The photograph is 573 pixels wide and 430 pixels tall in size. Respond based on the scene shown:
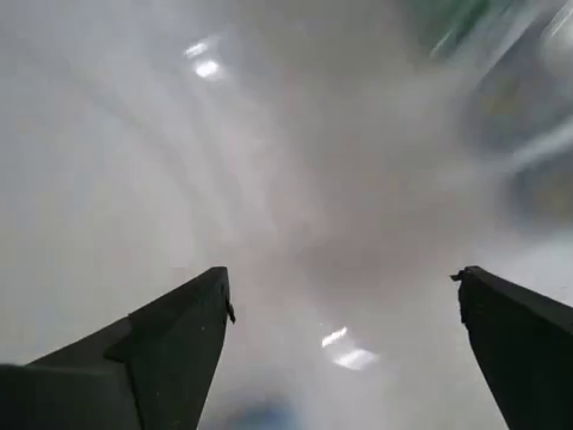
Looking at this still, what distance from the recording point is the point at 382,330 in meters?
0.323

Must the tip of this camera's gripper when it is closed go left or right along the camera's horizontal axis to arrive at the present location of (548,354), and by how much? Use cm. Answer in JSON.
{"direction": "right", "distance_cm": 3.1}

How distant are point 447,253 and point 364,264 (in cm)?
7.2

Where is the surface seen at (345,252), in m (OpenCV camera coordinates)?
(0.051, 0.033, 0.333)

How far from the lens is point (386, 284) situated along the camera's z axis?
32.8 centimetres

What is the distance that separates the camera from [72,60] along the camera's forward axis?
372 mm

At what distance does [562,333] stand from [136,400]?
0.072m

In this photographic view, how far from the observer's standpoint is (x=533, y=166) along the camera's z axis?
330mm

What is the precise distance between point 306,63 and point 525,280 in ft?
0.892

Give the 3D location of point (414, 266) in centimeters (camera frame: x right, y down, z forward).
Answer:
(11.1, 4.5, 32.8)

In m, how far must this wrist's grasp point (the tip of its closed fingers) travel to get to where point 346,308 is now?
0.230

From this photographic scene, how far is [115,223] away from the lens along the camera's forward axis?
349 millimetres

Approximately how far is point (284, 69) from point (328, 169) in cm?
10.1

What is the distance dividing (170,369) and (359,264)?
0.272 meters

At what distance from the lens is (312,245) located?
1.101 feet

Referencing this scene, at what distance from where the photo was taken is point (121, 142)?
358 mm

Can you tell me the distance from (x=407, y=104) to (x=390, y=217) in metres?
0.104

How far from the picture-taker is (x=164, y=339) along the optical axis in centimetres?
7.0

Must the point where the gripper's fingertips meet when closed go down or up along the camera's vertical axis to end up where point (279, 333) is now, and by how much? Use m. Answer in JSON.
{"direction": "down", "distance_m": 0.081}

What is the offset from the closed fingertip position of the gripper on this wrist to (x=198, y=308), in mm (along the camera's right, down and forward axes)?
(-35, 1, -24)

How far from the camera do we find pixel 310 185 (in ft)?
1.122

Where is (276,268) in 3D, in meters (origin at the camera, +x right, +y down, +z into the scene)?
(-0.008, 0.046, 0.335)
